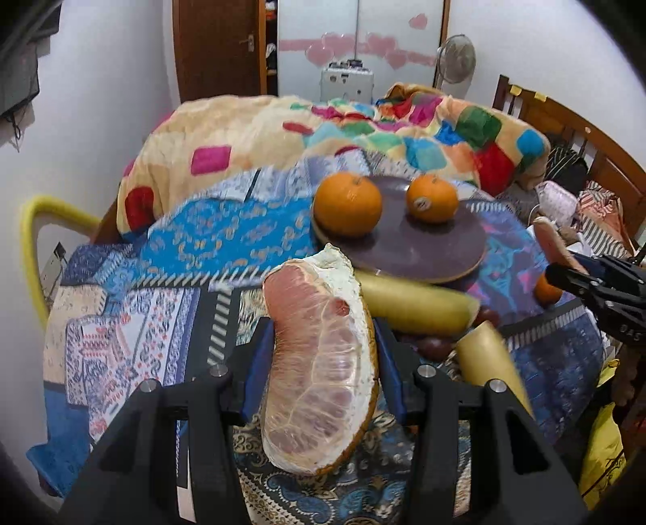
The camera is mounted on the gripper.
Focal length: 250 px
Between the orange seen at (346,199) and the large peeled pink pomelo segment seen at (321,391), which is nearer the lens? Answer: large peeled pink pomelo segment
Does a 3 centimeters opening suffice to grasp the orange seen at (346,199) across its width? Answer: no
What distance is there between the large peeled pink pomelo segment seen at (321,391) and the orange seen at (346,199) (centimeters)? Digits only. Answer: 16.3
